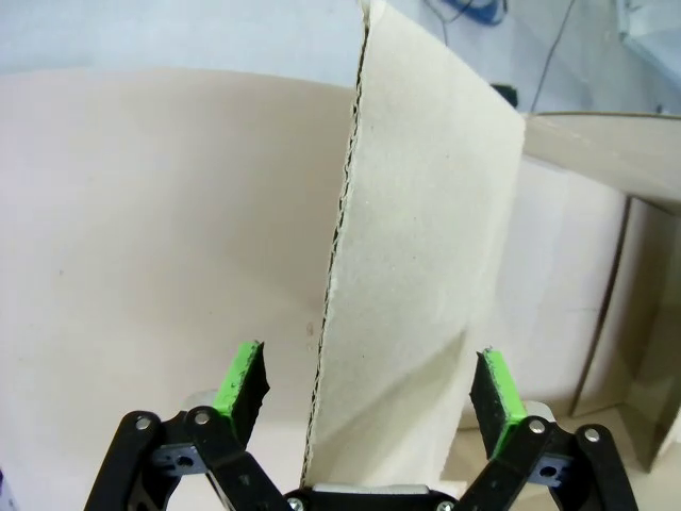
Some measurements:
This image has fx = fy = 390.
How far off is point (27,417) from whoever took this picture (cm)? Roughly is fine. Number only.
24
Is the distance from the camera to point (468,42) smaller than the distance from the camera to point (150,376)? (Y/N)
N.
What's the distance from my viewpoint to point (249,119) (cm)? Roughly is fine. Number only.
24
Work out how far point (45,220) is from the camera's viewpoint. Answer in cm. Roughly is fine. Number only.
22
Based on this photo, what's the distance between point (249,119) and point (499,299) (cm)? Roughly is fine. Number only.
24
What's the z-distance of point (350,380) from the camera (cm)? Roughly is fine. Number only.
11
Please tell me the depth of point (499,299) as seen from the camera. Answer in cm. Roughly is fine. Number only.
30
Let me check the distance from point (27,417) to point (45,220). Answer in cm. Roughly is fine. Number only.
19
